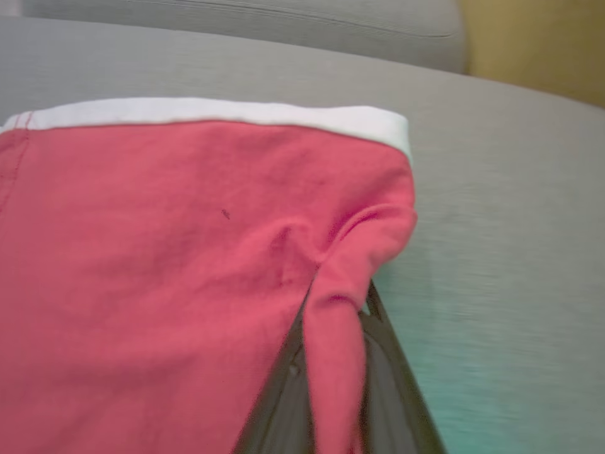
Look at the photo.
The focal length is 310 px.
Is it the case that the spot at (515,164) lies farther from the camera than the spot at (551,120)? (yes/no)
No
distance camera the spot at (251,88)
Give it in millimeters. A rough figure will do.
It's roughly 204 mm from the lens.
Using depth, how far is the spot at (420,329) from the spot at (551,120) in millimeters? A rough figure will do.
It comes to 214 mm.
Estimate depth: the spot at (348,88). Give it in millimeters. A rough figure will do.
It's about 215 mm away.
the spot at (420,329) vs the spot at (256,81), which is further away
The spot at (256,81), I'd say.
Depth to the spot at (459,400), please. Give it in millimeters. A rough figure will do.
Roughly 105 mm.
